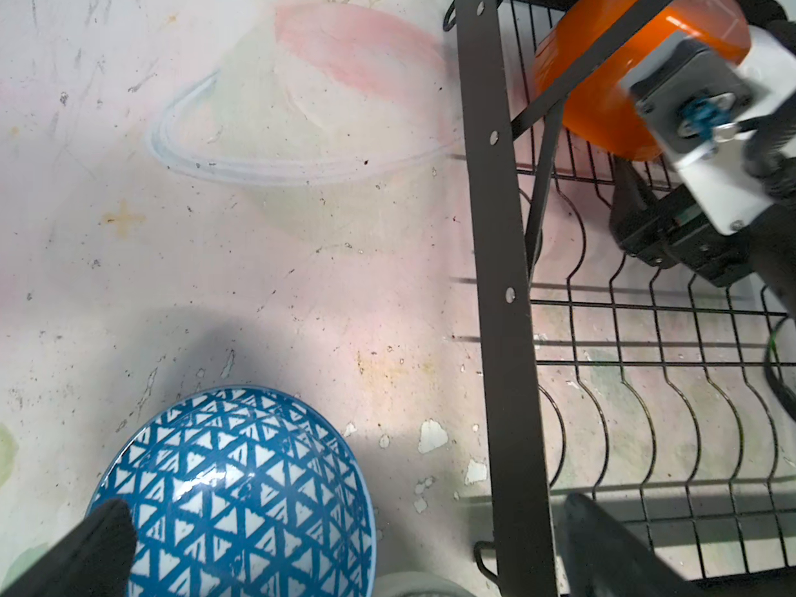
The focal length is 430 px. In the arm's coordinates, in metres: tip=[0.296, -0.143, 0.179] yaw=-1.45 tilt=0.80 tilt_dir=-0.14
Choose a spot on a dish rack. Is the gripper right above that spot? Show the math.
Dish rack: pixel (656, 428)
Going straight down, the gripper lands at: (269, 436)
Gap right in the image ≈ 0.270 m
Gap up in the image ≈ 0.000 m
Image right, in the arm's axes = (cos(yaw), sin(yaw)) = (cos(-1.45), sin(-1.45)) = (0.121, -0.993)
Image up, in the arm's axes = (-sin(yaw), cos(yaw)) = (0.993, 0.121)
Move = gap right * image right + gap up * image up = 0.270 * (0.121, -0.993) + 0.000 * (0.993, 0.121) = (0.033, -0.268) m
Target = tip + move = (0.296, -0.143) + (0.033, -0.268) = (0.329, -0.411) m
Length of the move = sqrt(0.033^2 + (-0.268)^2) = 0.270 m
Lined up (within 0.02 m)? 0.270 >= 0.02, so no
